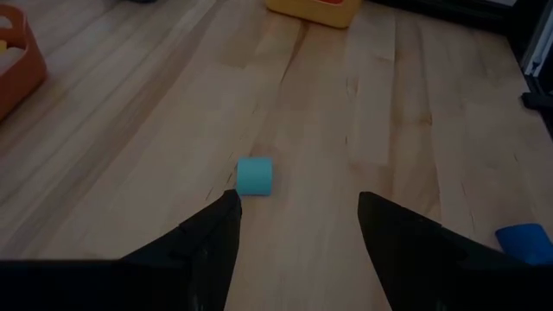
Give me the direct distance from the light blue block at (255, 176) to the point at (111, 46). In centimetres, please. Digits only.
25.3

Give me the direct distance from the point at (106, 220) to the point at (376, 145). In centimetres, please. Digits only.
25.4

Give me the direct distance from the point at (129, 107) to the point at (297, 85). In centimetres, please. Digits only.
18.3

